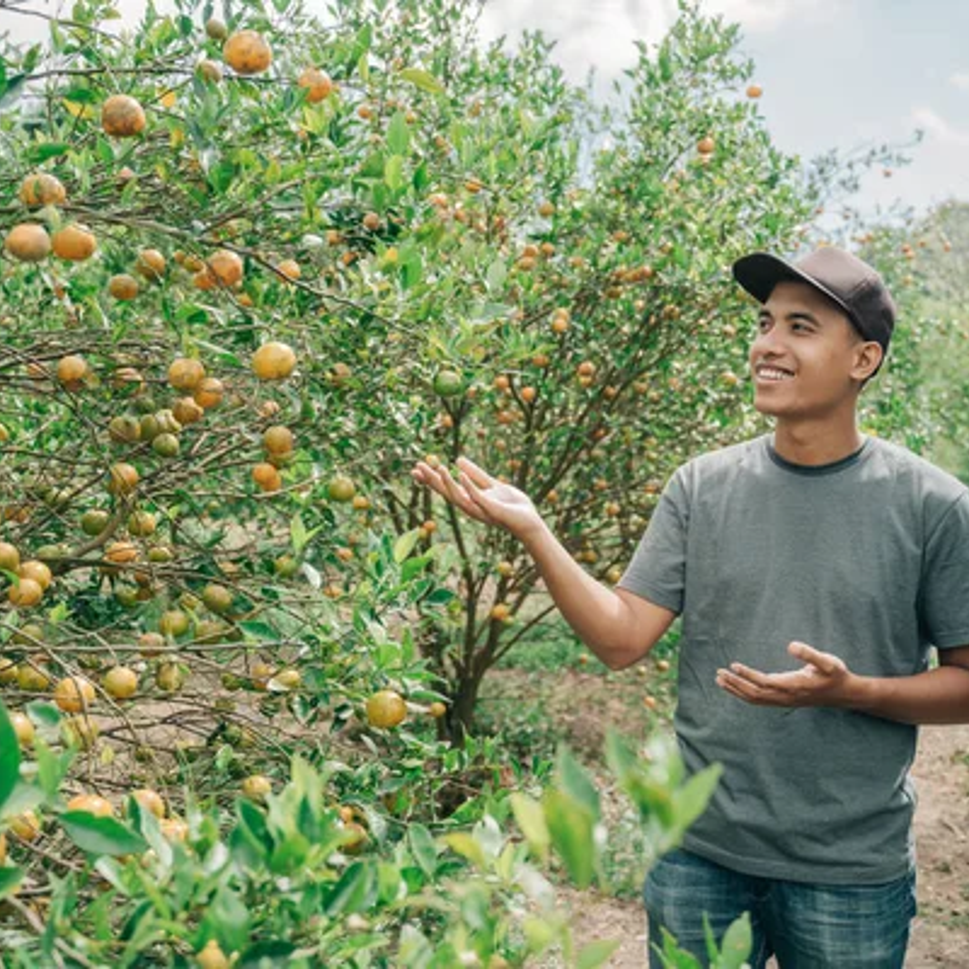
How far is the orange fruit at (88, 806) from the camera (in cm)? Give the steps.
Opposite edges: (67, 801), (115, 811)
True size ≈ 5.7 cm
Apparent size = √((115 - 67)² + (811 - 801)²) = 49 px
Focal length ≈ 1090 px
Distance = focal length · true size / apparent size = 1090 · 5.7 / 49 = 126.8 cm
